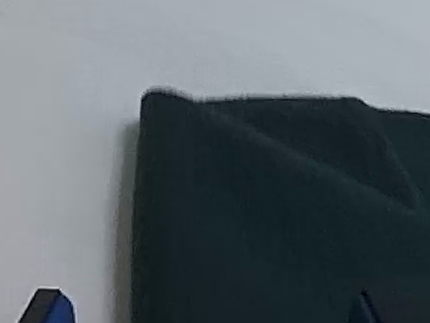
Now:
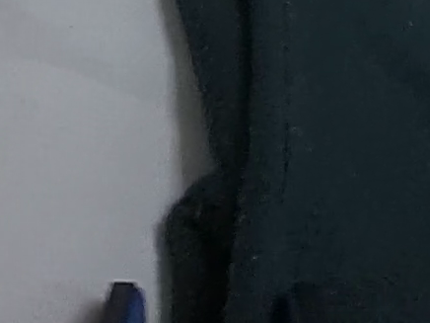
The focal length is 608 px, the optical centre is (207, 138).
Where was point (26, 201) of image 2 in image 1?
out of view
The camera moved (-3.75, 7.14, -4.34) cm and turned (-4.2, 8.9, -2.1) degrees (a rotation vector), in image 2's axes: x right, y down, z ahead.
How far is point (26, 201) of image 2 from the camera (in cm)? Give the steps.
In image 1: out of view, so can't triangulate
Estimated depth ≈ 13.7 cm
